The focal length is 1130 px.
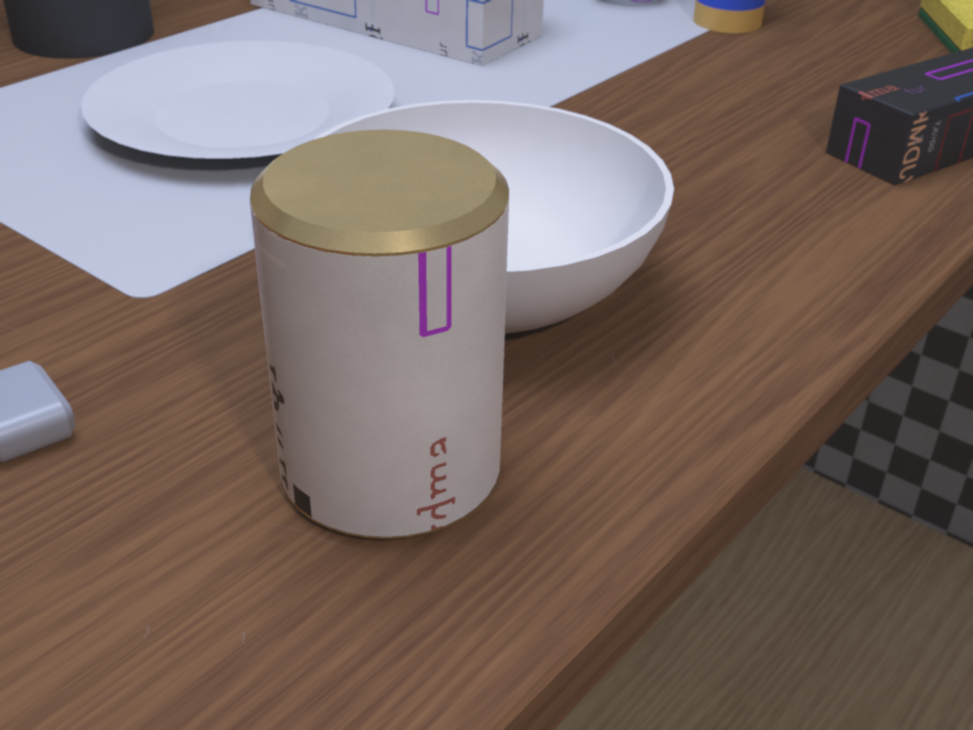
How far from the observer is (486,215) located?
30.9 cm

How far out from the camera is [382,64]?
69.6cm

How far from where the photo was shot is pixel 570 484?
1.251 ft

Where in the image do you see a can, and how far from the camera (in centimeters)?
(383,327), 30.7 centimeters

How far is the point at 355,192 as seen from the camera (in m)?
0.313

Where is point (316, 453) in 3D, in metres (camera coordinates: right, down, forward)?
(-0.051, 0.027, 0.340)

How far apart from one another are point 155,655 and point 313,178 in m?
0.142

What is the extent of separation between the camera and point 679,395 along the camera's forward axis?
16.68 inches

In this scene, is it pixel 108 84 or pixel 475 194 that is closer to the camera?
pixel 475 194

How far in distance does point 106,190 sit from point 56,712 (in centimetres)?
31.4

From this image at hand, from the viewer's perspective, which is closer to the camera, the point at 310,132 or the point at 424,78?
the point at 310,132

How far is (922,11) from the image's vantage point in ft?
2.586

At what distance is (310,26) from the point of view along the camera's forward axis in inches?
29.57

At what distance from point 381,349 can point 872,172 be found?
14.43 inches

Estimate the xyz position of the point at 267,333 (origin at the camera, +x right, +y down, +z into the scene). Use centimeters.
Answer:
(-6.5, -0.9, 33.3)

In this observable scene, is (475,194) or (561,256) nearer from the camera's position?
(475,194)

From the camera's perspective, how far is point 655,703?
1405 mm

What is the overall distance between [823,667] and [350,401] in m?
1.286
